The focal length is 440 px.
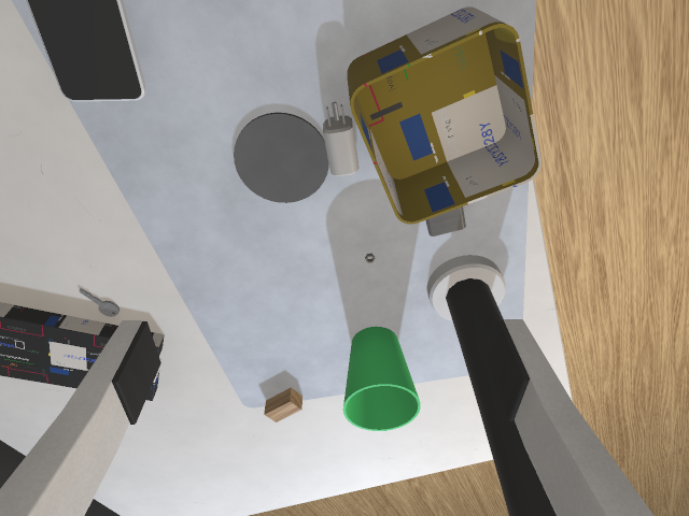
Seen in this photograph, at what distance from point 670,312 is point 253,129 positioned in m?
2.107

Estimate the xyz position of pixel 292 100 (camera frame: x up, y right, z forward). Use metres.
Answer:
(0.144, -0.048, 0.402)

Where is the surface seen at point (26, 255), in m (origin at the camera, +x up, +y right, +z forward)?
(0.003, -0.357, 0.496)

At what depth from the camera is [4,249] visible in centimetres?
49.1

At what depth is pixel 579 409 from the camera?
7.464 feet

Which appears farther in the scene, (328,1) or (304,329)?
(304,329)

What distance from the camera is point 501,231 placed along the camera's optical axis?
1.614ft

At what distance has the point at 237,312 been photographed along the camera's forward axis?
0.554m

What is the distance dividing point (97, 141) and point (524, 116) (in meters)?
0.383

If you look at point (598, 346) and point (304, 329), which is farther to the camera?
point (598, 346)

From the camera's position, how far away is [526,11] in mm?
364

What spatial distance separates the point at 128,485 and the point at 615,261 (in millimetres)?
1750

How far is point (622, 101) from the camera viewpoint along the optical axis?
134.8cm

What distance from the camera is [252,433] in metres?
0.711

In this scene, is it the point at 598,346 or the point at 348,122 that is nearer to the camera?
the point at 348,122

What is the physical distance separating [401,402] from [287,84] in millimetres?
388

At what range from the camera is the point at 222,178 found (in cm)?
44.6
